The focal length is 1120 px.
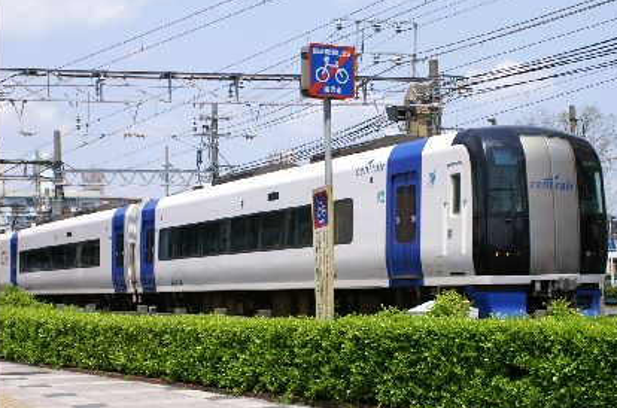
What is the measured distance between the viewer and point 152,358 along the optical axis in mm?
16614

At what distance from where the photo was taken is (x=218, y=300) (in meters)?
28.3

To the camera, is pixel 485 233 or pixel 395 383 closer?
pixel 395 383

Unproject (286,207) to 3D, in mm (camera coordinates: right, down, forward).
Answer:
(-454, 80, 23638)

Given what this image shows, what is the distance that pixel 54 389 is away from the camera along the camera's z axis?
15.9 meters

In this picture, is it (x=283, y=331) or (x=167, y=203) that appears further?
(x=167, y=203)

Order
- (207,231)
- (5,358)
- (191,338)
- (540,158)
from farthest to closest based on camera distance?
1. (207,231)
2. (5,358)
3. (540,158)
4. (191,338)

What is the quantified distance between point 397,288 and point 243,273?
21.5 feet

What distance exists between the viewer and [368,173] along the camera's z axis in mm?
20411

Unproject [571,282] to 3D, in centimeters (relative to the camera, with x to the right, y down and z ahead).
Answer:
(435, 129, 1841)

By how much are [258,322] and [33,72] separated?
77.5 feet

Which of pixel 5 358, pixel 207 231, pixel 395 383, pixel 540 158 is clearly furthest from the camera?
pixel 207 231

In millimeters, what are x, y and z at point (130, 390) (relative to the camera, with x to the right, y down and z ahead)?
(-2454, 2578, 15460)

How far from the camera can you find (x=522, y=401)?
9.99 m

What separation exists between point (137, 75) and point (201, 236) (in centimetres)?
983

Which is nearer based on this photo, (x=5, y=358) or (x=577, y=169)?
(x=577, y=169)

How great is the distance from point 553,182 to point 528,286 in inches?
70.2

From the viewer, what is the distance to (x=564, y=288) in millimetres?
18314

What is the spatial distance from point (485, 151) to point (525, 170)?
30.5 inches

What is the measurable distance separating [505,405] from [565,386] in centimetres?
78

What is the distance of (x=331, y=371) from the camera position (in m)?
12.5

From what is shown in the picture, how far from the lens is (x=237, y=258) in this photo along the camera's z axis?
2596 cm

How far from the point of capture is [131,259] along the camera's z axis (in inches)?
1328
